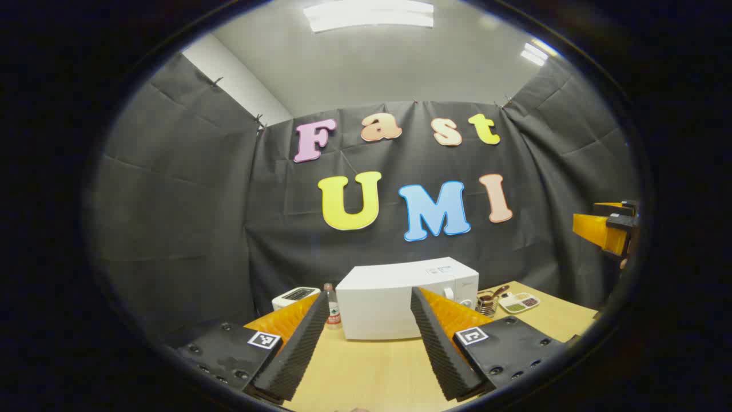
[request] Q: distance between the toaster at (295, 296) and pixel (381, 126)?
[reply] 117.4 cm.
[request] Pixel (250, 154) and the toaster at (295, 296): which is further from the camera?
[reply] Pixel (250, 154).
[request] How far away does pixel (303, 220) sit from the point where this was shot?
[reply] 94.8 cm.
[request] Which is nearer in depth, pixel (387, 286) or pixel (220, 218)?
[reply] Pixel (387, 286).
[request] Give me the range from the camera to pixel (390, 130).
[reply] 105.4 cm.
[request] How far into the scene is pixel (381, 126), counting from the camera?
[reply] 107.3 cm.
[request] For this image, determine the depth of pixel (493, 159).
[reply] 93.8 cm.
